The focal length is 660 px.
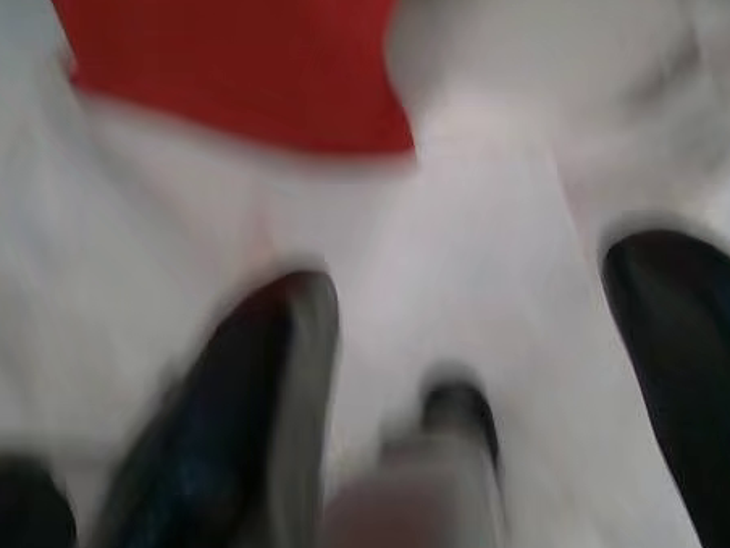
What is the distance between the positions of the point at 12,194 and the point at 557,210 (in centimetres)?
64.0

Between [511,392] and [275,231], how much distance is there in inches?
10.98

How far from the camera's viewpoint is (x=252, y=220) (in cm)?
66.2

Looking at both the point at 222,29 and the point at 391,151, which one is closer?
the point at 222,29

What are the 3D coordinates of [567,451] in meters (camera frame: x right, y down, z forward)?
(0.188, 0.166, 0.599)

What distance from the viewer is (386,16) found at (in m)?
0.495

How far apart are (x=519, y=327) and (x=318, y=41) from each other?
0.315m

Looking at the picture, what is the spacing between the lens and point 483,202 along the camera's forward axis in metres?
0.616

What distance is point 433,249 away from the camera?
0.625 metres

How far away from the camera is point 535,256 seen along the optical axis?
0.606m

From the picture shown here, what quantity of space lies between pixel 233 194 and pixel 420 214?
0.195 meters

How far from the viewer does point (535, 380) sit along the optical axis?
60.5cm

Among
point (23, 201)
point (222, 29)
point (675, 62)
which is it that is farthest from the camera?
point (23, 201)

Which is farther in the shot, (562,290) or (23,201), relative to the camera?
(23,201)

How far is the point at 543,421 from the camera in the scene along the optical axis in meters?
0.603

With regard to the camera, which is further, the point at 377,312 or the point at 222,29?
the point at 377,312

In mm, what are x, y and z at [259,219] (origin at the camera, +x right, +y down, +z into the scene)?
(-107, -56, 660)

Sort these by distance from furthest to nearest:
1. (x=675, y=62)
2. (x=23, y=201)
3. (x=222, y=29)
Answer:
(x=23, y=201) > (x=675, y=62) > (x=222, y=29)

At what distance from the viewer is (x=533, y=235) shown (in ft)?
1.990

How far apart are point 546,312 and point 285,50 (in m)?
0.330

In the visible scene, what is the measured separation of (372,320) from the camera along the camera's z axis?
0.636m

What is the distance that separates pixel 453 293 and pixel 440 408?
109mm

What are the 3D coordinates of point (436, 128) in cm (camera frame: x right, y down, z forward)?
(6.9, -14.2, 62.6)
